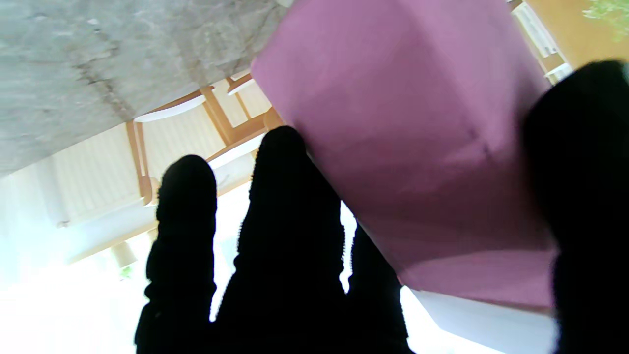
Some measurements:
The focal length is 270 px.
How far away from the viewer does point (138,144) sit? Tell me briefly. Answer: The range from the camera to point (138,144) is 0.453 m.
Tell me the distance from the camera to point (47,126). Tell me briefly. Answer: Measured from the camera, point (47,126) is 0.335 m away.
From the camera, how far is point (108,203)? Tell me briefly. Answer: The distance between the lens and point (108,203) is 0.440 m.
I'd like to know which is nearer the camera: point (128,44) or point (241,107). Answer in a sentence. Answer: In the depth comparison of point (128,44) and point (241,107), the closer one is point (128,44).
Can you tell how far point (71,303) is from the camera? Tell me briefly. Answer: The distance from the camera to point (71,303) is 0.418 m.
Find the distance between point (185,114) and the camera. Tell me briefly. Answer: The photo places point (185,114) at a depth of 0.469 m.
